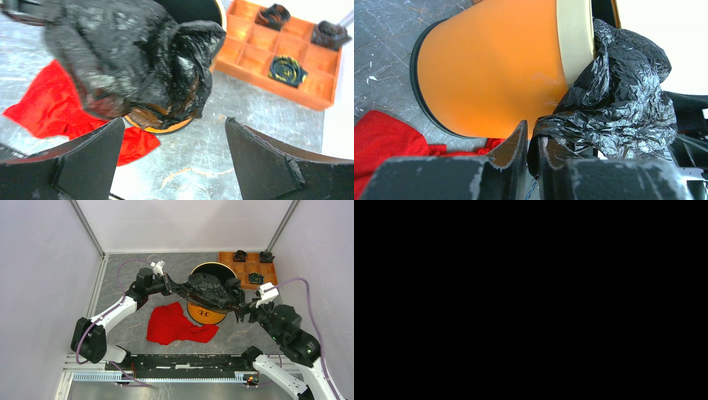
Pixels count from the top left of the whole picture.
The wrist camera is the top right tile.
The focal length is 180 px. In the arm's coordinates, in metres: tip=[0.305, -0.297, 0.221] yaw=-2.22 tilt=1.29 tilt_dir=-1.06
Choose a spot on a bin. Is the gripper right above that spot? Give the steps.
Bin: at (491, 70)
Going straight down, the gripper lands at: (531, 123)
Error right in the picture ≈ -0.003 m
Error up in the picture ≈ 0.055 m
Picture right, in the arm's axes = (cos(yaw), sin(yaw)) = (cos(-2.22), sin(-2.22)) = (-0.605, -0.797)
Picture up, in the arm's axes = (-sin(yaw), cos(yaw)) = (0.797, -0.605)
Move = error right × picture right + error up × picture up = -0.003 × (-0.605, -0.797) + 0.055 × (0.797, -0.605) = (0.046, -0.031) m
Target = tip + move = (0.305, -0.297) + (0.046, -0.031) = (0.351, -0.328) m
Length of the move = √(0.046² + (-0.031)²) = 0.055 m
Lined up (within 0.02 m)? 0.055 ≥ 0.02, so no
